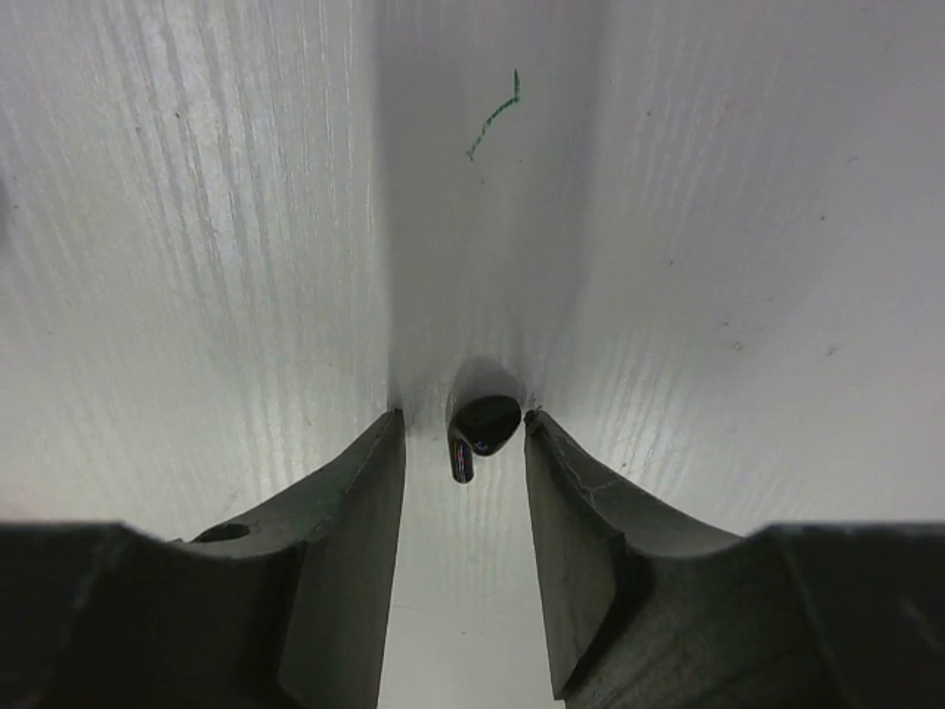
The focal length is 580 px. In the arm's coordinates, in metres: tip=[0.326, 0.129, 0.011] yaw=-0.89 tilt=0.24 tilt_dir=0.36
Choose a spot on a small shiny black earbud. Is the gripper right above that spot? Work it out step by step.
Small shiny black earbud: pixel (488, 421)
Spot straight below the gripper: (465, 421)
Offset right in the image: about 0.005 m
Offset up in the image: about 0.004 m
Image right, in the arm's axes = (cos(yaw), sin(yaw)) = (cos(-0.89), sin(-0.89)) = (0.629, -0.777)
Image up, in the arm's axes = (-sin(yaw), cos(yaw)) = (0.777, 0.629)
Move = offset right * image right + offset up * image up = 0.005 * (0.629, -0.777) + 0.004 * (0.777, 0.629) = (0.006, -0.001) m
Goal = tip + move = (0.326, 0.129) + (0.006, -0.001) = (0.332, 0.128) m
Distance to move = sqrt(0.006^2 + (-0.001)^2) = 0.006 m
Lined up (within 0.02 m)? 0.006 < 0.02, so yes
